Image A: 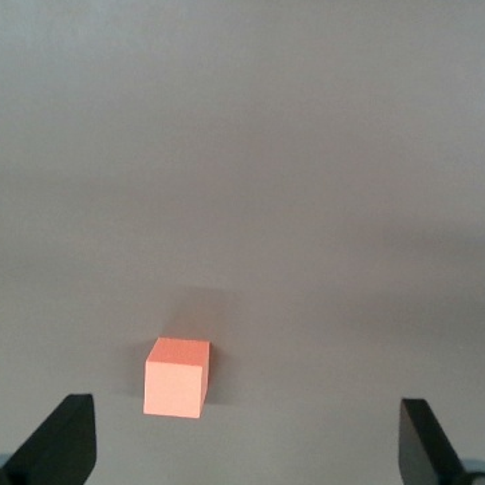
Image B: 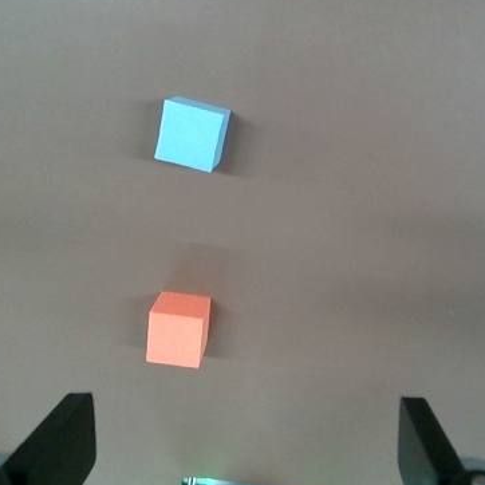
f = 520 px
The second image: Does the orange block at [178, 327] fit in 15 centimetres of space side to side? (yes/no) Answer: Yes
